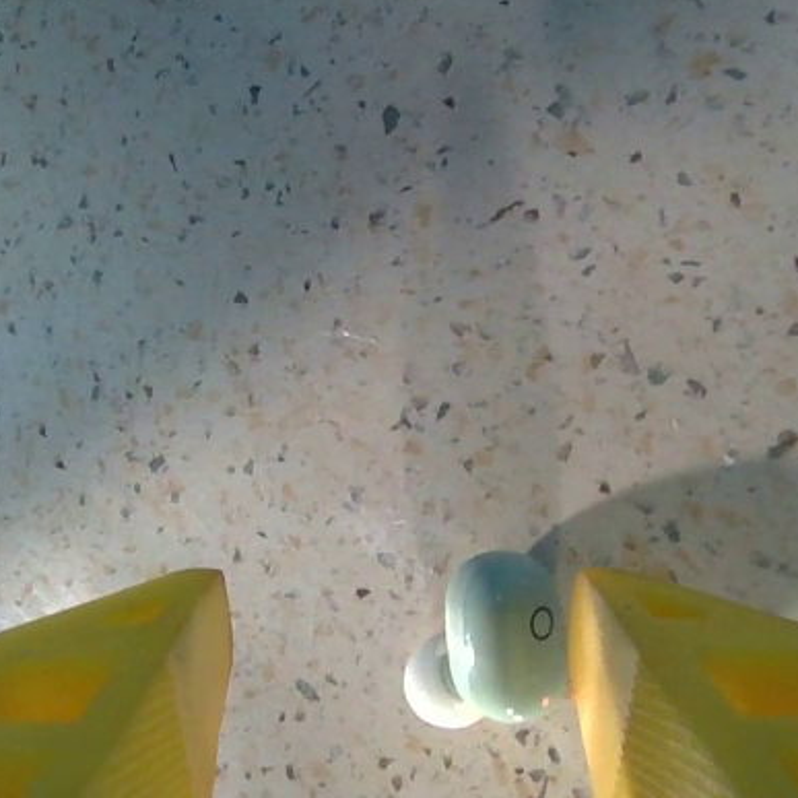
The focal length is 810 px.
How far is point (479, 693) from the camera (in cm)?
10.2
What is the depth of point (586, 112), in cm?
11.3
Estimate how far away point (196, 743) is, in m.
0.080
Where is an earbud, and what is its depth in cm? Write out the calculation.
Pixel: (495, 665)
Opposite edges: (485, 553), (485, 716)
Apparent span = 716 − 553 = 163 px
Real span ≈ 2.0 cm
Depth = focal length × real span / apparent span = 810 × 2.0 / 163 = 9.9 cm
